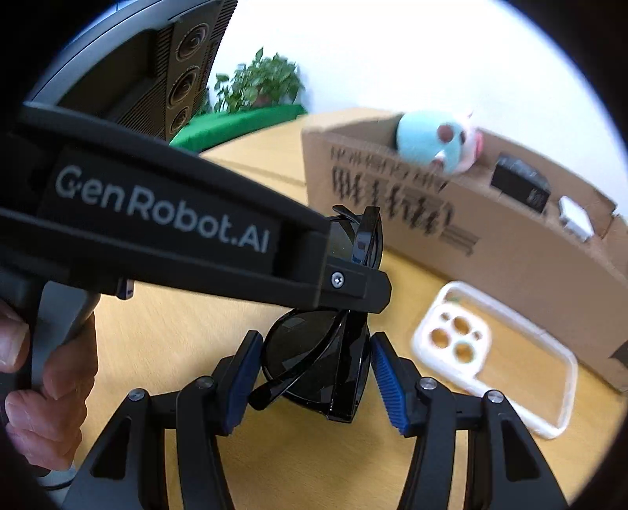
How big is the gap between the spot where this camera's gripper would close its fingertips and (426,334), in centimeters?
8.5

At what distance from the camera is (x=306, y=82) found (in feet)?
3.126

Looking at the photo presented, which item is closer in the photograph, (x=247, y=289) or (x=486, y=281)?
(x=247, y=289)

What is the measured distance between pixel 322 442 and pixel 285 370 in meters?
0.055

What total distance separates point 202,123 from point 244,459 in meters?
1.390

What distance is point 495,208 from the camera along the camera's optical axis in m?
0.126

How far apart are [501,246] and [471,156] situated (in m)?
0.247

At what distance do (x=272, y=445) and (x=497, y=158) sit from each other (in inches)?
20.23

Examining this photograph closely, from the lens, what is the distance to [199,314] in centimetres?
19.8

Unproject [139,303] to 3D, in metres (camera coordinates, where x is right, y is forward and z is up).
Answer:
(-0.188, 0.208, -0.035)

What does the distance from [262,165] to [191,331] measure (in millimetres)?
345

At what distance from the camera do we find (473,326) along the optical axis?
0.155 meters

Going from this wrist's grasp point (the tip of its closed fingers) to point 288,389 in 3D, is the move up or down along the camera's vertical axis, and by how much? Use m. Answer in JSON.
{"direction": "down", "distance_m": 0.028}

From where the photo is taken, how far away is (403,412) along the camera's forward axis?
0.070 metres

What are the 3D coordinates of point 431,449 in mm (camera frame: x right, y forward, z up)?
(32, 48, -50)

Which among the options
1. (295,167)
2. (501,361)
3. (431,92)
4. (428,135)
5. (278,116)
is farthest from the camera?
(278,116)

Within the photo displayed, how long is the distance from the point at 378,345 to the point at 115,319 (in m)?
0.263

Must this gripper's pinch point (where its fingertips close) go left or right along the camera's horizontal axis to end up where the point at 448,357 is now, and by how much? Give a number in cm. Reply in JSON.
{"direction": "right", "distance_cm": 9.1}

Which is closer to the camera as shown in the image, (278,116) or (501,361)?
(501,361)

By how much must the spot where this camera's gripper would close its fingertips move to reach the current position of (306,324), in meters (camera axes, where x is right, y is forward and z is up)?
(-0.006, 0.001, 0.008)

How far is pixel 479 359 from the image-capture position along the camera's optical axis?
13.6 cm

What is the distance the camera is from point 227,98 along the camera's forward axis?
0.976 metres

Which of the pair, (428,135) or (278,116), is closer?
(428,135)

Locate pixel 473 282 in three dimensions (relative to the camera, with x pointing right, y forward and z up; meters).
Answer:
(0.135, 0.175, -0.009)

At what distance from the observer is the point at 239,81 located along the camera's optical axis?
2.889 ft

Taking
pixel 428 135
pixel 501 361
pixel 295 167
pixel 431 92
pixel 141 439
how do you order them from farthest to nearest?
pixel 431 92, pixel 295 167, pixel 428 135, pixel 501 361, pixel 141 439

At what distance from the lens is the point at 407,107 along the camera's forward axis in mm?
761
